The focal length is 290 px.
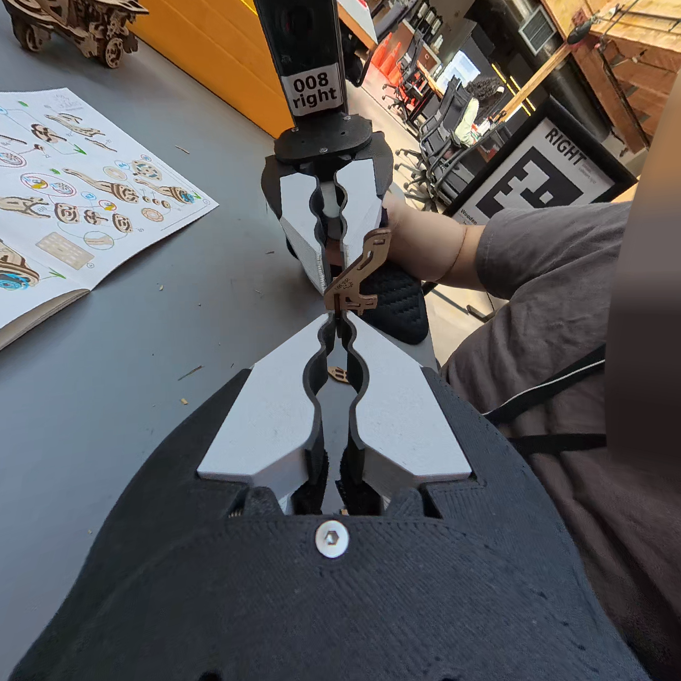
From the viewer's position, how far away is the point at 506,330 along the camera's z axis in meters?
0.364

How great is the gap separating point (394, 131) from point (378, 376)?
5.470m

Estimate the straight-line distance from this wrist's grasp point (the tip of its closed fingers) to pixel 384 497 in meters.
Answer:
0.096

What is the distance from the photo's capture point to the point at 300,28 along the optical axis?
0.544 feet

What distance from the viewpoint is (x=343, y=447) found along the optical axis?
22.7 centimetres

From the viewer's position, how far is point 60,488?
0.421 ft

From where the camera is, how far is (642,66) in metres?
4.712

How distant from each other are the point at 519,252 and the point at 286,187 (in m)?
0.313

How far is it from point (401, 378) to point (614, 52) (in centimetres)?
838.7

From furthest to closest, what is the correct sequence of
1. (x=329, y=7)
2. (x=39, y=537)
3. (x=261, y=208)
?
(x=261, y=208)
(x=329, y=7)
(x=39, y=537)

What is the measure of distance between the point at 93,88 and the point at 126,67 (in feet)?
0.230

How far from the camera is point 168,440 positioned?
0.072 m

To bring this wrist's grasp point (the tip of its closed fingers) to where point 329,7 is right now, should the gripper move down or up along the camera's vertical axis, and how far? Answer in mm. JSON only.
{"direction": "up", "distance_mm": 170}

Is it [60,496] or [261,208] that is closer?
[60,496]

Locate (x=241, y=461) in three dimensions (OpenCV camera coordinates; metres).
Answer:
(-0.023, 0.029, 0.067)

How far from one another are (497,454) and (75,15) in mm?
423

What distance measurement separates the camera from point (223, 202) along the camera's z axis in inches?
11.28

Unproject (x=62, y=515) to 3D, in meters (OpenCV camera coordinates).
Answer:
(-0.121, 0.076, 0.125)

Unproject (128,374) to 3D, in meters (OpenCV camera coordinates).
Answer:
(-0.123, 0.020, 0.165)

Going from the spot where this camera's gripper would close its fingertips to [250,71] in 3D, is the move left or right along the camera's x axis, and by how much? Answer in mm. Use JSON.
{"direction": "left", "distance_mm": 111}

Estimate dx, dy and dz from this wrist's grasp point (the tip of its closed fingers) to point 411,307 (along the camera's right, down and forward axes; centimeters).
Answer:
(9.3, -2.8, 21.9)

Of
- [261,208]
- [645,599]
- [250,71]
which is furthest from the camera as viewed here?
[250,71]

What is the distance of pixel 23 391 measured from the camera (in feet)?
0.448

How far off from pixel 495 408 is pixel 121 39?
0.541 metres

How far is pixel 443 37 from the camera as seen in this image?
4.937 meters

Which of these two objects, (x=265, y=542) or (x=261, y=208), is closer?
(x=265, y=542)

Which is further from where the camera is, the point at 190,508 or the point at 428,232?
the point at 428,232
